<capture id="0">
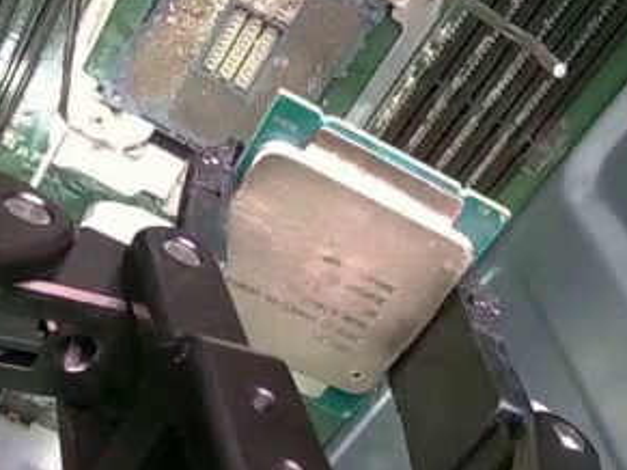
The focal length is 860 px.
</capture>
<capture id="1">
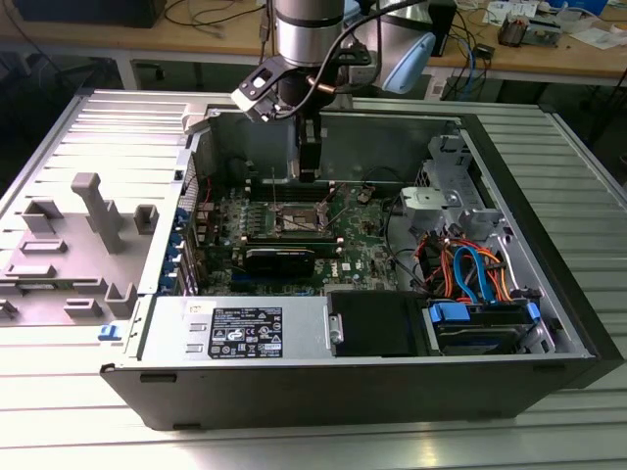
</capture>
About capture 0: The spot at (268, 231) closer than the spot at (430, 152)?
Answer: Yes
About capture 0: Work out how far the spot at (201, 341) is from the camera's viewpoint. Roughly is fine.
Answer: Roughly 4 inches
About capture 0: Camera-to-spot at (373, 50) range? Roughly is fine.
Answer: Roughly 9 inches
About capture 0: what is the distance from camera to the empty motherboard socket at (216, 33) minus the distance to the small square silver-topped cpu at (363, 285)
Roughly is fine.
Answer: Roughly 3 inches
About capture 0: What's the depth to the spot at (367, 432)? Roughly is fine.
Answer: Roughly 11 inches
